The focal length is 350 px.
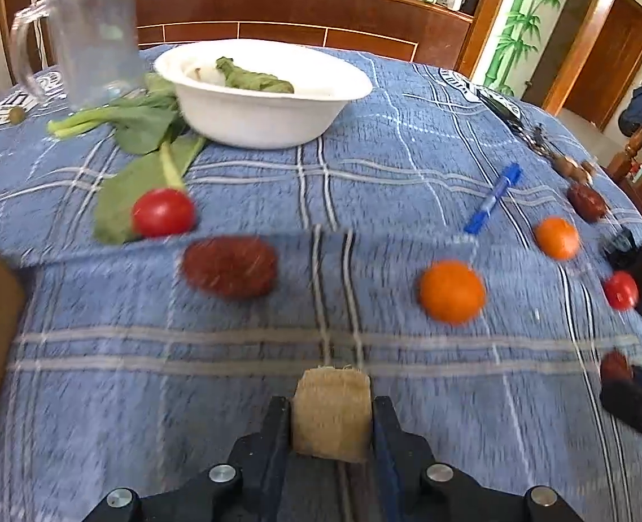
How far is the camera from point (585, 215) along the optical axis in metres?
0.257

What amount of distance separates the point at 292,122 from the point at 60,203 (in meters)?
0.159

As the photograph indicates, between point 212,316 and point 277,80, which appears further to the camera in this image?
point 277,80

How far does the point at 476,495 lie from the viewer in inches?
2.33

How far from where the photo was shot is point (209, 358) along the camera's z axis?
0.443 ft

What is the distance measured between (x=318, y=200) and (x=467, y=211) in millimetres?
105

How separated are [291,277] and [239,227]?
43 millimetres

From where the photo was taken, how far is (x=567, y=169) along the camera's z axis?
0.295m

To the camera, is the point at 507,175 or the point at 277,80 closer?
the point at 277,80

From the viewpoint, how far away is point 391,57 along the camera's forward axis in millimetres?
696

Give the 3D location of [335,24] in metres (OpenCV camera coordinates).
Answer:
(0.026, -0.533, 0.642)

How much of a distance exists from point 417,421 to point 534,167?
27.8cm

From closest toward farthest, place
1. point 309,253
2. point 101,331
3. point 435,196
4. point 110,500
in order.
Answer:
point 110,500 < point 101,331 < point 309,253 < point 435,196

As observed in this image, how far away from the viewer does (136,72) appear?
25.1 centimetres

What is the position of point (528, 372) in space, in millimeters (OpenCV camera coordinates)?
(109, 55, 152)

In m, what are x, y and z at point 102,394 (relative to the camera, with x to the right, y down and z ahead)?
(-0.092, 0.052, 0.116)

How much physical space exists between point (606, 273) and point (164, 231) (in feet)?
1.048

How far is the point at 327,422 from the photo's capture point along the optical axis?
0.101m

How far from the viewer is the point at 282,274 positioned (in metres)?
0.166

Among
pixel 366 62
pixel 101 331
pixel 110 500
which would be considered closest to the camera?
pixel 110 500

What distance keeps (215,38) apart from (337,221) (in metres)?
0.737

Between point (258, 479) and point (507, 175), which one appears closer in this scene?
point (258, 479)

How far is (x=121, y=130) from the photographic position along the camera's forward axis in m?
0.226
